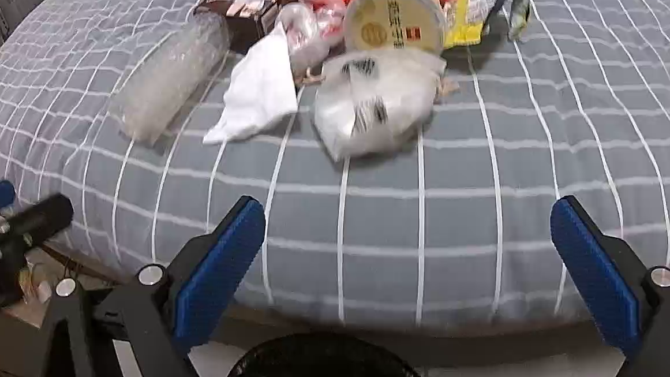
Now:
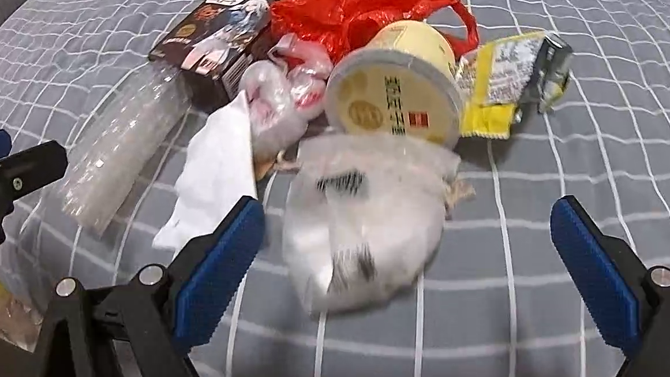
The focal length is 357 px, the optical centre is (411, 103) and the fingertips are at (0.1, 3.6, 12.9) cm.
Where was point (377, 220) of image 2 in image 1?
[387, 87]
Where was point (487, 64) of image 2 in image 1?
[464, 2]
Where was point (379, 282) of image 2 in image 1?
[390, 127]
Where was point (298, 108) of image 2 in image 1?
[322, 36]
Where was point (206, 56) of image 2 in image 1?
[247, 5]
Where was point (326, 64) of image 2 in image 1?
[342, 6]
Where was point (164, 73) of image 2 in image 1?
[210, 21]
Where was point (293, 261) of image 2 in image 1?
[323, 126]
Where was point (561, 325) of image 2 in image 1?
[537, 180]
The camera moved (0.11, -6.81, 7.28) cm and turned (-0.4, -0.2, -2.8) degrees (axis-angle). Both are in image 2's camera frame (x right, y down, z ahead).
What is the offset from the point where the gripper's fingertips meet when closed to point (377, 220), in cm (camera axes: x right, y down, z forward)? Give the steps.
Same point in image 1: (387, 87)
Lens distortion: small
Without the rotation = (387, 87) rotated by (0.4, 0.2, 2.8) degrees = (389, 83)
Parallax in y = 83 - 220 = -137 px
Pixels from centre = 83 - 103 = -20 px
Depth = (focal length * move down - pixels from centre * move ahead) / parallax = (357 * (-6.81) - (-20) * 7.28) / (-137) = (-2431.17 - (-145.6)) / (-137) = -2285.57 / (-137) = 16.7 cm
Right of the camera ~ -1.6 cm
Down from the camera ~ 5.7 cm
Offset = (right, down, depth) - fingertips = (-1.6, 5.7, 16.7) - (0.1, 3.6, 12.9) = (-1.7, 2.1, 3.8) cm
Between the fingers? no
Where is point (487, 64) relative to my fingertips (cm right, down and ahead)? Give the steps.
Same point in image 1: (464, 2)
Lens distortion: too large to triangulate
Depth ~ 25.8 cm
Right of the camera = (x - centre x) * depth / focal length = (487 - 411) * 25.8 / 357 = 5.5 cm
Down from the camera = (y - centre y) * depth / focal length = (64 - 103) * 25.8 / 357 = -2.8 cm
Offset = (right, down, depth) - fingertips = (5.5, -2.8, 25.8) - (0.1, 3.6, 12.9) = (5.4, -6.4, 12.9) cm
Between the fingers? no
